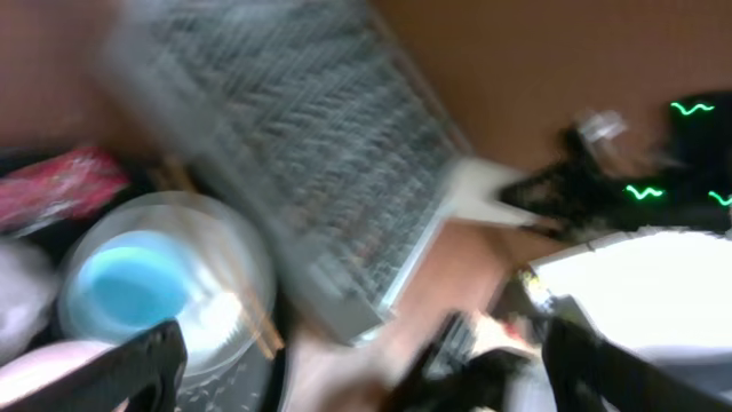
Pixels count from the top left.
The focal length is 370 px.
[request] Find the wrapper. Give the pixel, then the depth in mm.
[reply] <57, 188>, 345 mm
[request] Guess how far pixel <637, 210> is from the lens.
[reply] 357 mm or so.
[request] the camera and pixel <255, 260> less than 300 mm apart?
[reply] Nope
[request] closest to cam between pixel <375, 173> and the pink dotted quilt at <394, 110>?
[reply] The camera can't see the pink dotted quilt from here.
